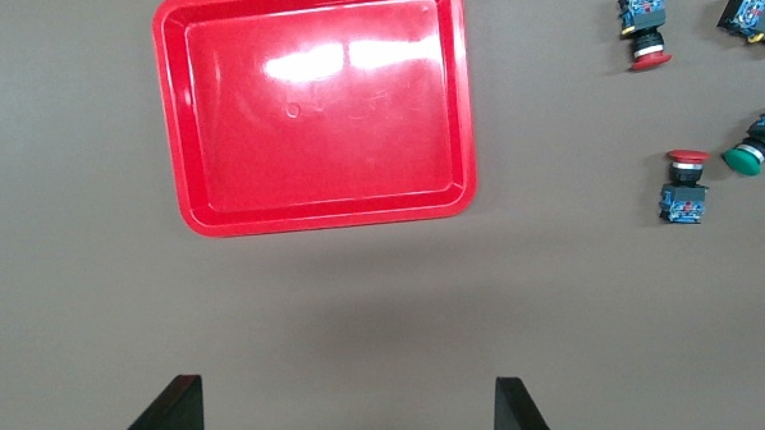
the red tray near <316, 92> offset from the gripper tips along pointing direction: 407 mm
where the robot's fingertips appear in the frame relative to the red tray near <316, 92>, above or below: below
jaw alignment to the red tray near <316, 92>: 63 mm to the left; 148 mm up
